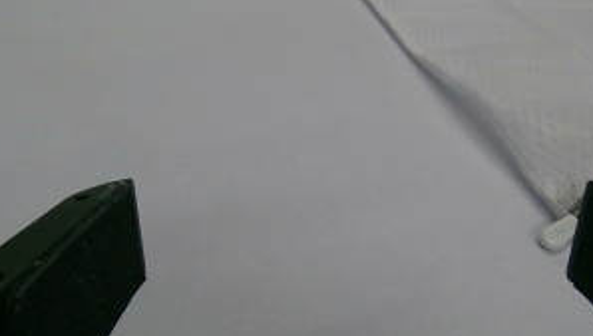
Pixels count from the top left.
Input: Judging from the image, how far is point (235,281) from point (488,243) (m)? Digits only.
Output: 0.117
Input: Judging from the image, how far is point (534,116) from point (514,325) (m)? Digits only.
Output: 0.157
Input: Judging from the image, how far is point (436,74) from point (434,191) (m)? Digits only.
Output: 0.111
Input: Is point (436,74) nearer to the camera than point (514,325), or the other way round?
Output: point (514,325)
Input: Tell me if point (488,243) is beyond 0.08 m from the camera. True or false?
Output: True.
